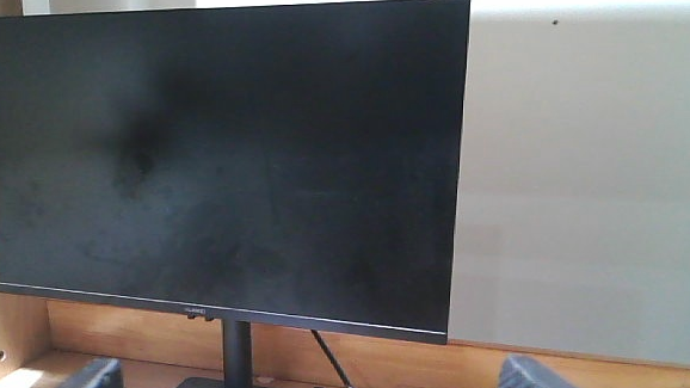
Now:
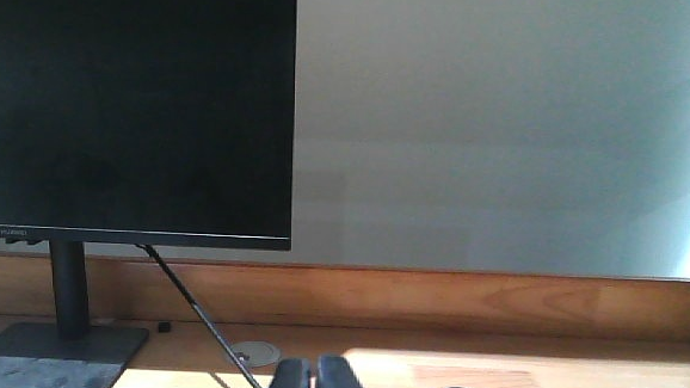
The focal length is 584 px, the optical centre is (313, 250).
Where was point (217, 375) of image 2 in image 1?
out of view
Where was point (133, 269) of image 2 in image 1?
[292, 333]
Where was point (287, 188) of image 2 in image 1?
[446, 284]
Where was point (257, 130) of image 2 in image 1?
[418, 228]
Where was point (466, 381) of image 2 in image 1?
out of view
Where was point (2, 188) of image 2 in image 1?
[188, 271]
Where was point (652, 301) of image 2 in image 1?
out of view
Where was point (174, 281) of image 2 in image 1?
[331, 357]
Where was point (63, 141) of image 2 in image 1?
[240, 233]
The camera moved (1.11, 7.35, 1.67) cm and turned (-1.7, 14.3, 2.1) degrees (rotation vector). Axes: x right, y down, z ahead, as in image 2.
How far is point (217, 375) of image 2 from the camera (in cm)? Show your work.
In image 1: out of view, so can't triangulate
Depth ≈ 65.6 cm
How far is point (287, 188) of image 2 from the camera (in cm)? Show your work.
In image 1: (446, 284)
Lens distortion: small
With the camera's turn undone = (446, 284) rotated by (1.7, -14.3, -2.1) degrees = (299, 264)
Disparity in y = 264 − 188 = 76 px
Pixels from centre = 264 − 250 = 14 px
Depth = (focal length × move down − pixels from centre × move ahead) / disparity = (584 × 7.35 − 14 × 1.67) / 76 = (4292.4 − 23.38) / 76 = 4269.02 / 76 = 56.2 cm
